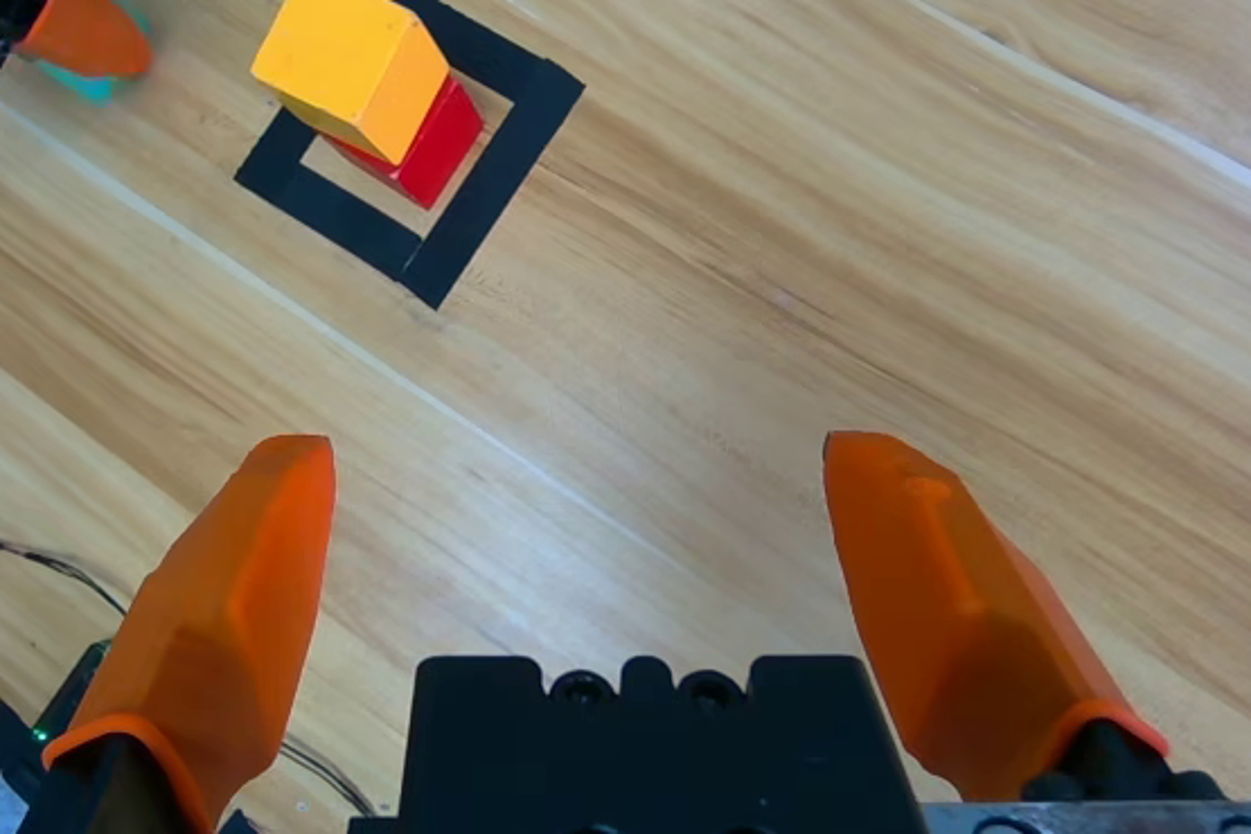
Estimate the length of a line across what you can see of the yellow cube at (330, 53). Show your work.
True size ≈ 5.4 cm
Edges: (274, 24), (432, 106)
Size in the image = √((432 - 274)² + (106 - 24)²) = 178 px
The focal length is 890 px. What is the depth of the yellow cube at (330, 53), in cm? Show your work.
Distance from the camera = focal length · true size / size in the image = 890 · 5.4 / 178 = 27.0 cm
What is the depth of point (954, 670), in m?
0.106
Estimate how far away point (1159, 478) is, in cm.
29.5
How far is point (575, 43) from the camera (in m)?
0.335
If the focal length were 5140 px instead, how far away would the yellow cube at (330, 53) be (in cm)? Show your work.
Distance from the camera = focal length · true size / size in the image = 5140 · 5.4 / 178 = 155.9 cm
